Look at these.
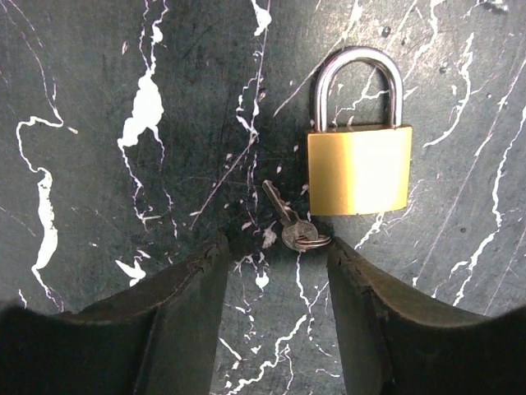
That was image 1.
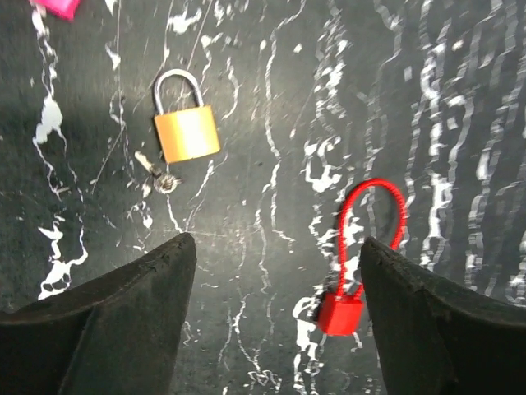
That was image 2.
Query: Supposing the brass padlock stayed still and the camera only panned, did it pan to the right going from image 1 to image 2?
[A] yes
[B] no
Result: [A]
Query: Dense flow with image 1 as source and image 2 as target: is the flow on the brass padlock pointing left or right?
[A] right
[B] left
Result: [B]
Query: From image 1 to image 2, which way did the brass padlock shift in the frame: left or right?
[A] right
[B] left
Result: [B]
